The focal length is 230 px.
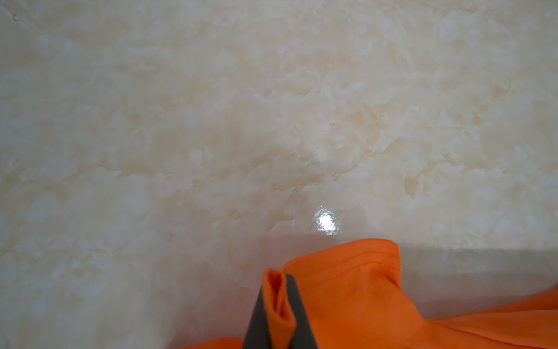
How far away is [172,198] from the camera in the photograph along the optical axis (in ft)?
0.73

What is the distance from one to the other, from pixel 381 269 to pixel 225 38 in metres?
0.27

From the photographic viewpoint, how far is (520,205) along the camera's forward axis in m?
0.24

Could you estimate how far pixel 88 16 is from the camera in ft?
0.82

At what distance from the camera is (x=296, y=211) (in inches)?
8.88

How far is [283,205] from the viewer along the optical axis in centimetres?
22.6

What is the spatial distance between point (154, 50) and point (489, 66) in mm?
391

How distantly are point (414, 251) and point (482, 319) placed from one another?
0.228 feet

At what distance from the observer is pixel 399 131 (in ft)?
0.81

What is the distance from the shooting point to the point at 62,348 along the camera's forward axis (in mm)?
195

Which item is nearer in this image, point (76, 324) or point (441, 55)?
point (76, 324)

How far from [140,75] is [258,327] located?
26.3cm

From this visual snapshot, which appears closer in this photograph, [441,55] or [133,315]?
[133,315]

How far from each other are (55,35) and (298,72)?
0.27 m

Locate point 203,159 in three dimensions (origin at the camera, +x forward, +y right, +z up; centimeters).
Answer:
(23.0, -7.4, 1.5)

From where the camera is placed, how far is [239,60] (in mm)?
252

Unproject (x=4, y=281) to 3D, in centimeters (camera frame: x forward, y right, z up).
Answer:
(20.1, -22.8, -8.3)

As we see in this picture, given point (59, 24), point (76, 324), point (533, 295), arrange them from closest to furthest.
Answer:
point (76, 324)
point (533, 295)
point (59, 24)

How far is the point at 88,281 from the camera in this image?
0.671 feet

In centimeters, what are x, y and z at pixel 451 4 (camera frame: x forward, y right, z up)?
(28.5, 22.4, 20.6)

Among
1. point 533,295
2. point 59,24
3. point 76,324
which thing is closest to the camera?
point 76,324

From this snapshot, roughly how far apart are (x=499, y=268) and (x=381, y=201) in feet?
0.41
